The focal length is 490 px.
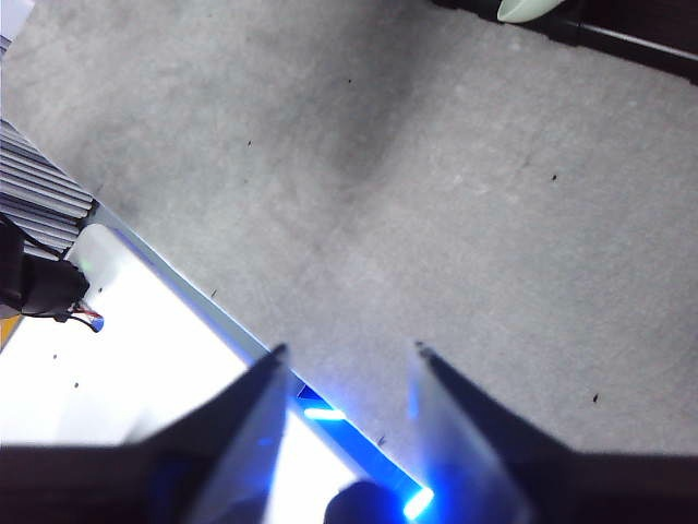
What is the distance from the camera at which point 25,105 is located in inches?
26.74

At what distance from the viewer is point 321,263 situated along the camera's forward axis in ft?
1.49

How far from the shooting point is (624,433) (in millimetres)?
335

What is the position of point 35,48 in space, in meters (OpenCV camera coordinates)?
(-0.459, -0.302, 0.699)

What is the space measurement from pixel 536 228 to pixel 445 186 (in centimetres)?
8.3

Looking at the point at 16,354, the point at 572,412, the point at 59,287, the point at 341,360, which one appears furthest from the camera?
the point at 16,354

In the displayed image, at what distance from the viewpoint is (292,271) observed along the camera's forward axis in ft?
1.52

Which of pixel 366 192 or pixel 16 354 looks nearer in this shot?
pixel 366 192

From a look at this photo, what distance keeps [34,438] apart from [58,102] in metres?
0.42

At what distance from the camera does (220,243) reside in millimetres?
501

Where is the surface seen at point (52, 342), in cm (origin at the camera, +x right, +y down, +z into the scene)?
(-34.5, 9.3, 55.9)

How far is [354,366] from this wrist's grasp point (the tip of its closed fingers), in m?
0.29

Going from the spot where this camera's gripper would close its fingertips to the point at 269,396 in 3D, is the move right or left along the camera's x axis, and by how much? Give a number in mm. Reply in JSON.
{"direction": "left", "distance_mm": 18}

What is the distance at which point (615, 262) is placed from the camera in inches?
14.11

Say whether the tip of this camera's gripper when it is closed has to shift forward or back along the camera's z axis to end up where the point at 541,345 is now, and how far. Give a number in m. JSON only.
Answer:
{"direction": "forward", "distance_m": 0.233}

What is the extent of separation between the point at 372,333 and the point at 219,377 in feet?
0.52

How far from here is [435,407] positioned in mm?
107

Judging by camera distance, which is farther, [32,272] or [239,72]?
[239,72]

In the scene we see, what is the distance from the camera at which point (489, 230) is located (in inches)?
15.70

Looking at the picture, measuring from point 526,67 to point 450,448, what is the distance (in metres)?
0.39

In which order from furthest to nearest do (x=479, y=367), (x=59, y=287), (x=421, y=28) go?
1. (x=59, y=287)
2. (x=421, y=28)
3. (x=479, y=367)

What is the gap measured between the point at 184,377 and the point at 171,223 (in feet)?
0.54

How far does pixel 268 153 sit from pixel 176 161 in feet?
0.40

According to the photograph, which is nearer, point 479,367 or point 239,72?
point 479,367

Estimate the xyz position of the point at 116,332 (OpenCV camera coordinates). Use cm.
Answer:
(-25.7, 7.6, 52.5)

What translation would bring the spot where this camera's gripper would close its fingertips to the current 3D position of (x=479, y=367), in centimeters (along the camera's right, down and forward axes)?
(9.4, 5.7, 24.7)

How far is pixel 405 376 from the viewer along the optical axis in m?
0.40
